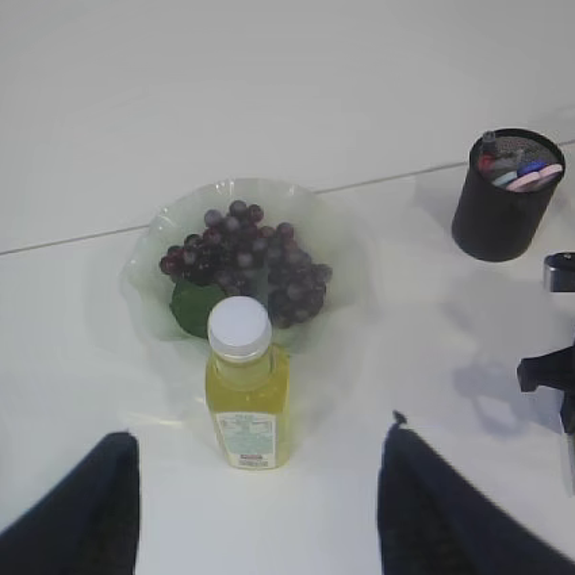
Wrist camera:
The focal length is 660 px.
What's the forward offset of the bottle from the fingertips along the tool axis? A rough figure will do.
approximately 30 cm
